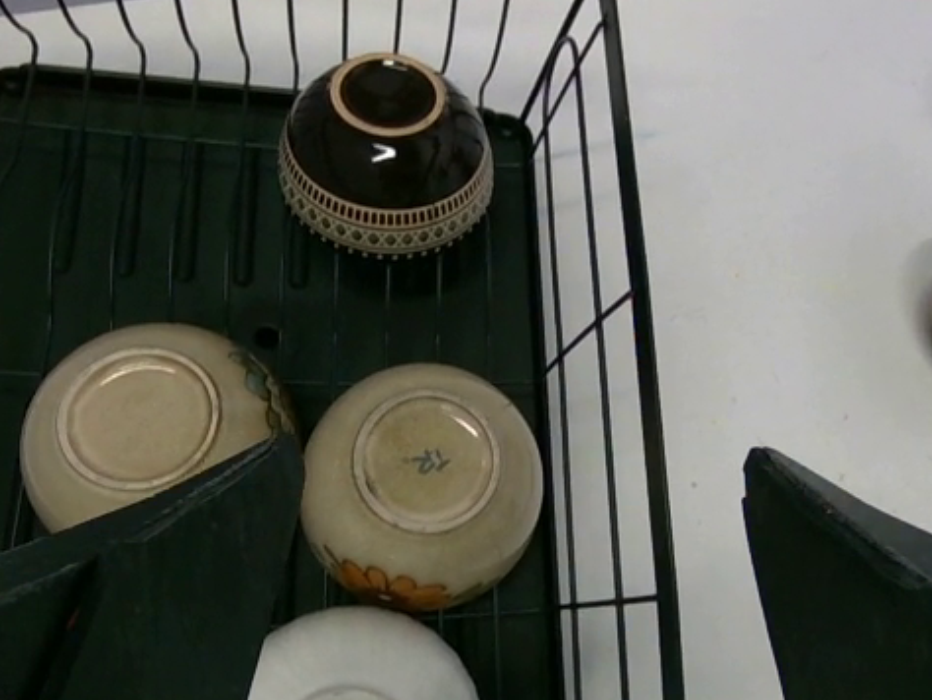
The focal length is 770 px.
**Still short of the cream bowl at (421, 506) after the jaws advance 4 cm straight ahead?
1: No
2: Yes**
2

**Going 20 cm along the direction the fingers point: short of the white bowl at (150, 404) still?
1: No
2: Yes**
1

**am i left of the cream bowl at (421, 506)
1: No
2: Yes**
1

